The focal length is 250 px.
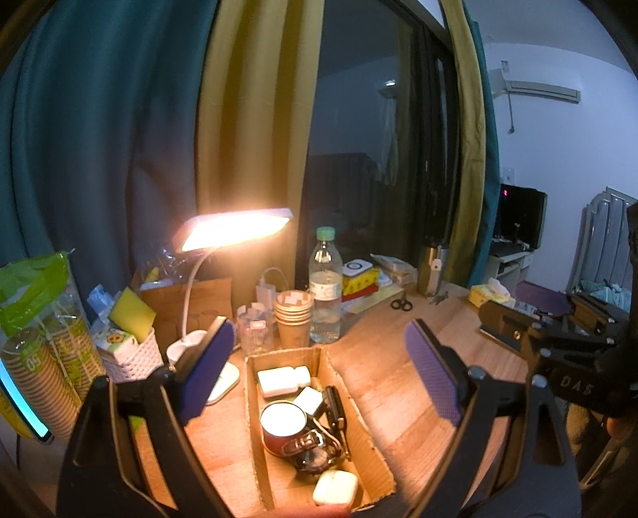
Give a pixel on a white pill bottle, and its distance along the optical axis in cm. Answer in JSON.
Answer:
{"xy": [281, 380], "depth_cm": 33.0}

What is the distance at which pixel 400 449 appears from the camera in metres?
0.242

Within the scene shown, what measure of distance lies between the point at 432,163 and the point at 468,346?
0.994 meters

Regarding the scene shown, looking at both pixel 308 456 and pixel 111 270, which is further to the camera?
pixel 111 270

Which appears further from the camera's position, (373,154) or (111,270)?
(373,154)

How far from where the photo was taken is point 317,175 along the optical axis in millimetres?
738

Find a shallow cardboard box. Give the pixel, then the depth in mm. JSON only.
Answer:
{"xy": [356, 444], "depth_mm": 231}

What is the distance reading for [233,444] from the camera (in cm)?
24.8

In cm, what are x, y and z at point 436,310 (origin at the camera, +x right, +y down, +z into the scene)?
(31.9, 13.6, 58.2)

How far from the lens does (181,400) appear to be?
66 millimetres

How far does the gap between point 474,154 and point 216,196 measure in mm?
1203

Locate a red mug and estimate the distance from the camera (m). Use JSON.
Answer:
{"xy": [284, 426], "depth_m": 0.233}

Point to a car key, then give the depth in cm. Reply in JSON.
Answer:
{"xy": [333, 404], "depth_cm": 28.2}

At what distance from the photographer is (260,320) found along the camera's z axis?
39.3 cm

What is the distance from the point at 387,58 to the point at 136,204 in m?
1.367

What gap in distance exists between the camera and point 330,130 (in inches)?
30.09

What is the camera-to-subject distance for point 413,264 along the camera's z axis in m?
1.265

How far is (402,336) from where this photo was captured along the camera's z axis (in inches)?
19.54

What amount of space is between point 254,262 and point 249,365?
0.850 feet

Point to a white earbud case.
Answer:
(335,486)

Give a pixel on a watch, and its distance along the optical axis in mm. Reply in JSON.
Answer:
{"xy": [314, 458], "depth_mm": 228}

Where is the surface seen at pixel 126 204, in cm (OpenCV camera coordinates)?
(-35.6, -10.2, 35.3)

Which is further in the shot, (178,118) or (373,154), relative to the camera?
(373,154)
